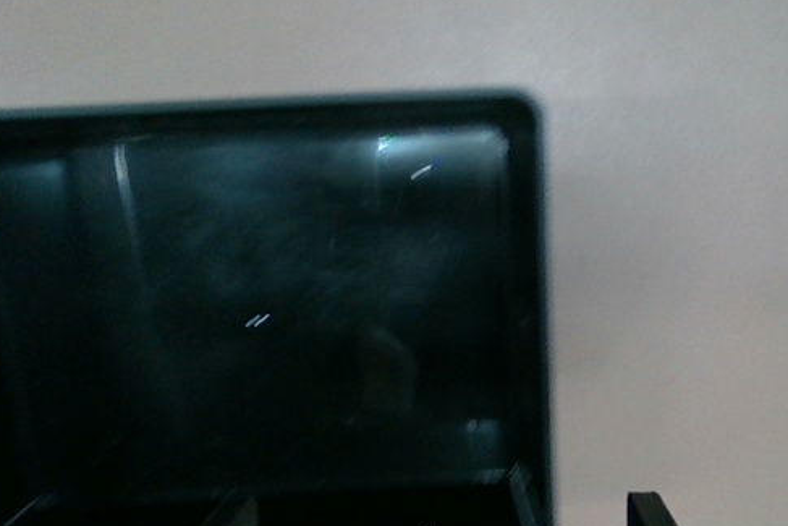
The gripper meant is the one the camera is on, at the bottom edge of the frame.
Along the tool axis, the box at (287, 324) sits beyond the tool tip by 21.4cm.
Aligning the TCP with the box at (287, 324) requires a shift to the left.
